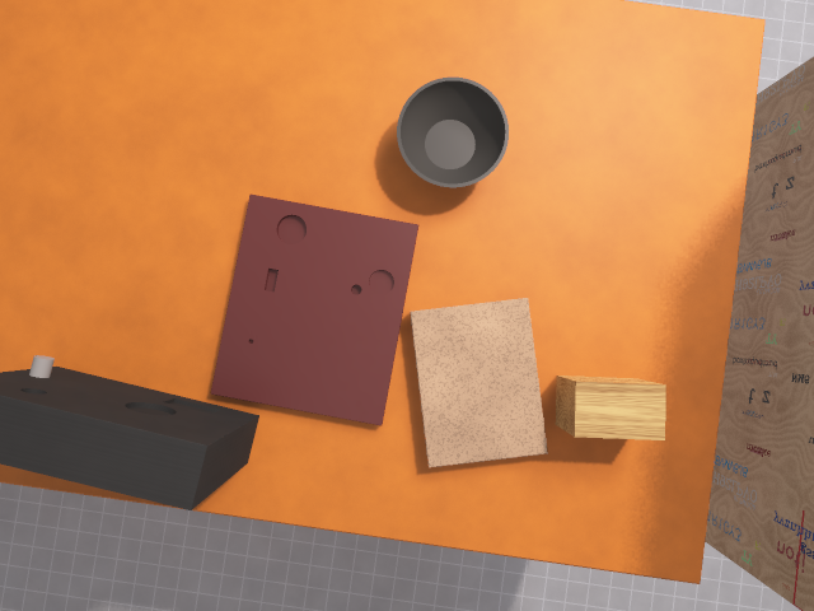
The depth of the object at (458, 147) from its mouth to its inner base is 3.4 cm.
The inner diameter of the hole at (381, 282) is 2.5 cm.
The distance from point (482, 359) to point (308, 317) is 17.3 cm.
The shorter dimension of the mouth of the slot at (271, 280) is 1.0 cm.
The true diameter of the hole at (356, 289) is 1.0 cm.
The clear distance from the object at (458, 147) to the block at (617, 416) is 20.0 cm.
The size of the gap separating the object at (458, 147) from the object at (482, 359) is 11.1 cm.
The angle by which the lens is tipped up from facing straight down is 3 deg.
